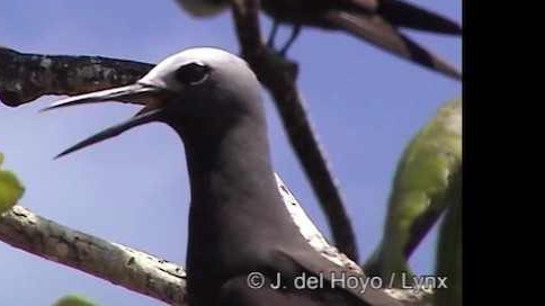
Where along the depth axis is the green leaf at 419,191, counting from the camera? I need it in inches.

Estimated at 28.2 inches.

